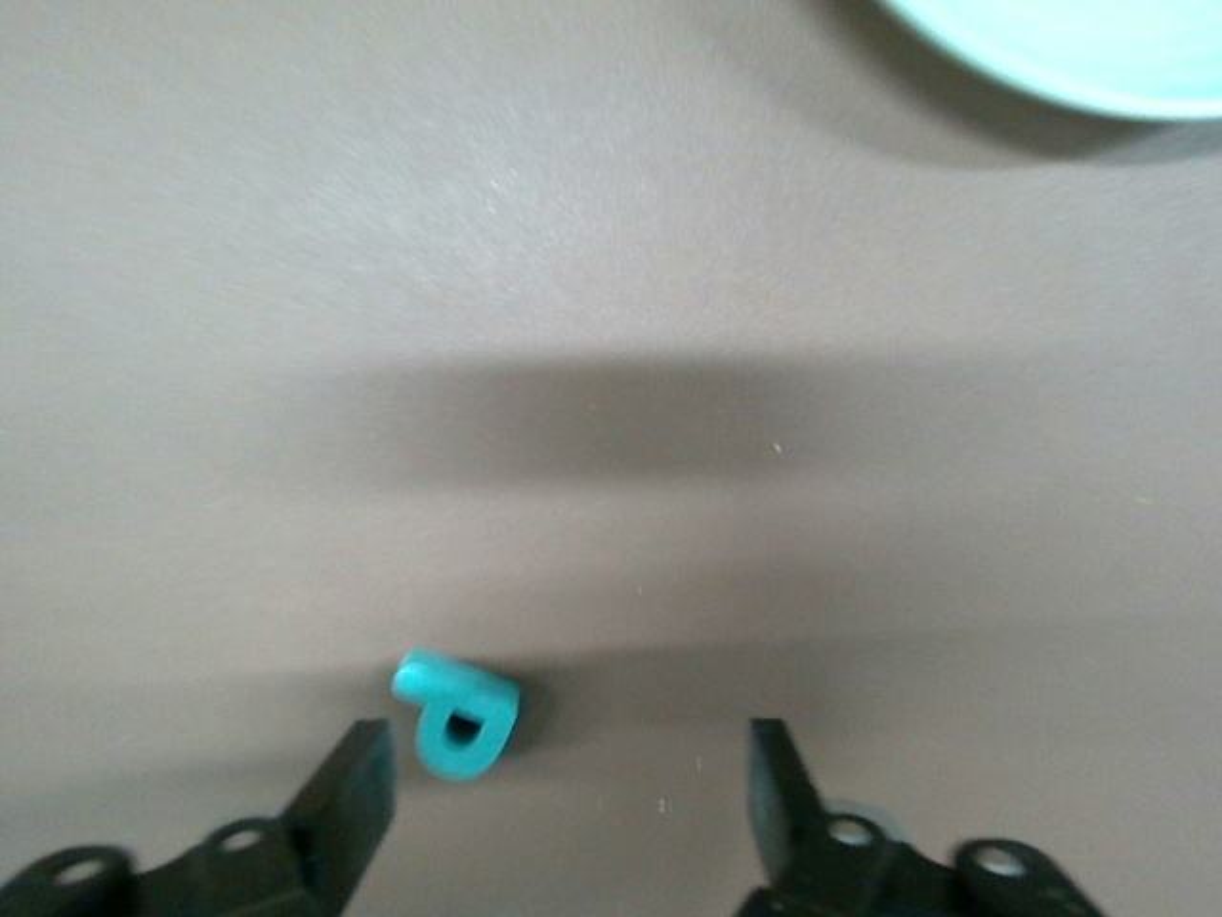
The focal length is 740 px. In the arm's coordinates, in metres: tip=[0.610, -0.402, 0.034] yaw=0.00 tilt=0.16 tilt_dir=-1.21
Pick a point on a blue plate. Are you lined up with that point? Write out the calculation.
Blue plate: at (1131, 58)
Where the gripper would land: (570, 689)
Gap right in the image ≈ 0.121 m
Gap up in the image ≈ 0.143 m
Image right, in the arm's axes = (cos(yaw), sin(yaw)) = (cos(0.00), sin(0.00)) = (1.000, 0.000)
Image up, in the arm's axes = (-sin(yaw), cos(yaw)) = (0.000, 1.000)
Move = gap right · image right + gap up · image up = 0.121 · (1.000, 0.000) + 0.143 · (0.000, 1.000) = (0.121, 0.143) m
Goal = tip + move = (0.610, -0.402) + (0.121, 0.143) = (0.731, -0.259) m
Length of the move = √(0.121² + 0.143²) = 0.187 m
Lined up (within 0.02 m)? 0.187 ≥ 0.02, so no
